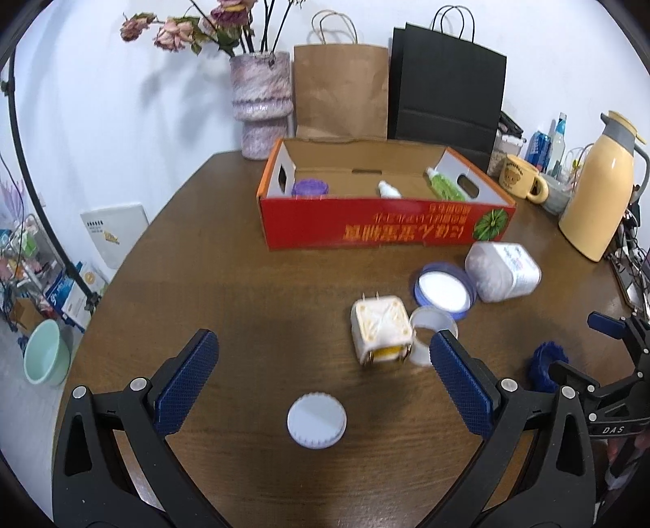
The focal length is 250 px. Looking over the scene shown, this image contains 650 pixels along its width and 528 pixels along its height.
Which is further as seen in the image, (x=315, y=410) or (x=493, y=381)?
(x=315, y=410)

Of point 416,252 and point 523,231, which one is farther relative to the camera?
point 523,231

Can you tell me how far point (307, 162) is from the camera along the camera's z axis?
43.7cm

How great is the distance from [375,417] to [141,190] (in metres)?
0.877

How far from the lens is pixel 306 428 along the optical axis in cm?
13.4

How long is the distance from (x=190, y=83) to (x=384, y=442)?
29.76 inches

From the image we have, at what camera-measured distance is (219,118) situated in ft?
1.731

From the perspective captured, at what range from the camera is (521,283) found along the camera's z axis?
0.204m

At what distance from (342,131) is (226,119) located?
29.7 centimetres

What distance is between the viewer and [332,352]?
19.4 cm

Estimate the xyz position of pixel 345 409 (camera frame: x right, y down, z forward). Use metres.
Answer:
(0.017, 0.111, 0.158)

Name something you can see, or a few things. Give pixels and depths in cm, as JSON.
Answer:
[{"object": "ridged white cap", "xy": [317, 420], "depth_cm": 13.8}]

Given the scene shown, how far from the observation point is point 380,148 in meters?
0.423

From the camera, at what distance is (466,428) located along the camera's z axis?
13.7cm

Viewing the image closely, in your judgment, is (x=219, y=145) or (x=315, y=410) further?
(x=219, y=145)

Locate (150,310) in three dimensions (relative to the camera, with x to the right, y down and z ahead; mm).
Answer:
(-182, 55, 214)

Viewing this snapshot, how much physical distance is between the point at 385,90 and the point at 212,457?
63.1cm

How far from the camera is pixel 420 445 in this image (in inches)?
5.23
